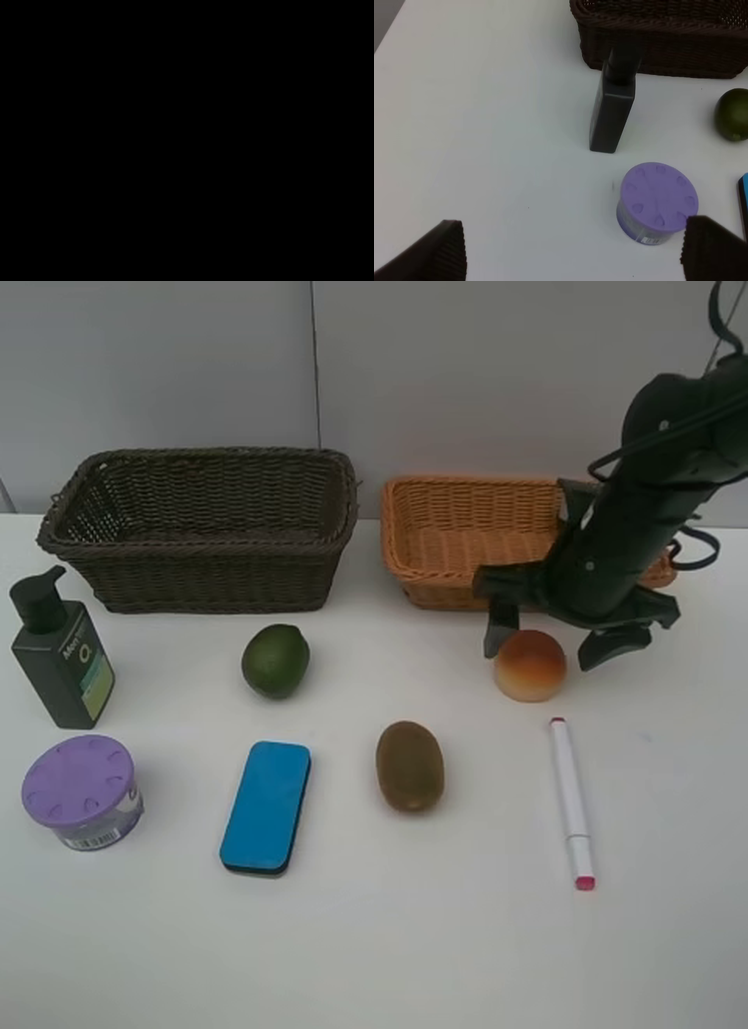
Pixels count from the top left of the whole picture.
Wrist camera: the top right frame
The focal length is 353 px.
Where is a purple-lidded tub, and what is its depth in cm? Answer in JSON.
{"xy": [657, 202], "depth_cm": 34.7}
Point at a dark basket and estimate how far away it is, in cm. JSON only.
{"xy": [666, 41], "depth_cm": 46.2}
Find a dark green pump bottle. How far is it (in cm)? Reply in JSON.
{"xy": [613, 112], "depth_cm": 37.4}
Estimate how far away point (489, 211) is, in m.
0.38
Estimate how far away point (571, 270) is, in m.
0.35
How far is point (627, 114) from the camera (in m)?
0.38
